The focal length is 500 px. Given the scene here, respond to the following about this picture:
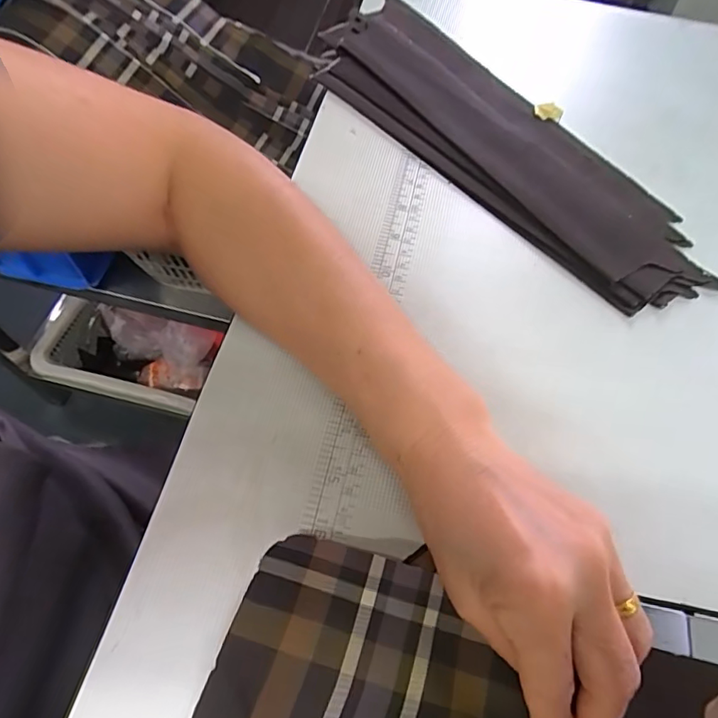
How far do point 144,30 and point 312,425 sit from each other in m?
0.41

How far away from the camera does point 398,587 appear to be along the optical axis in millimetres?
206

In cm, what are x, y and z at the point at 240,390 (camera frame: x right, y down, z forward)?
(-6.1, 1.6, 26.2)

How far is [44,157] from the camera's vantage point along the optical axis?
0.743 feet

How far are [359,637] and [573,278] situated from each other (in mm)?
227

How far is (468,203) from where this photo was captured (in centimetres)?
32.8

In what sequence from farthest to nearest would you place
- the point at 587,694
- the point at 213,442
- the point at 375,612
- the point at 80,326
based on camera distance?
the point at 80,326 → the point at 213,442 → the point at 375,612 → the point at 587,694

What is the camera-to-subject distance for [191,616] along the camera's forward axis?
0.21 m

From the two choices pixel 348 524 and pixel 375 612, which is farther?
pixel 348 524

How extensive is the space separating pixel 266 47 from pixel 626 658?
56.2cm

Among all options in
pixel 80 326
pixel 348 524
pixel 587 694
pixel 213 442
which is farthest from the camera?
pixel 80 326

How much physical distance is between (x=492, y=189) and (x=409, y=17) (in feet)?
0.69

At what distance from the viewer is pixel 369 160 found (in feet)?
1.17

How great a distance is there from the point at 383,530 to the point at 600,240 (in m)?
0.22

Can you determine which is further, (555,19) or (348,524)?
(555,19)

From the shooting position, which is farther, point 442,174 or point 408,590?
point 442,174

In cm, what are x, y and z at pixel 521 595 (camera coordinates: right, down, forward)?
(5.2, 7.5, 15.3)

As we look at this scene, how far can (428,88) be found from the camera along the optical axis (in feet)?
1.23

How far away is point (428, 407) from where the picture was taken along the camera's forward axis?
0.681 feet

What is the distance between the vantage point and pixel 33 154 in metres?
0.23

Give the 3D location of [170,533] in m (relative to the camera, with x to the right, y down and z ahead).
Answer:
(-0.084, 0.078, 0.226)

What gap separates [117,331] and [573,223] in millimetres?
825

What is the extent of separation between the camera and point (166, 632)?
0.20 metres
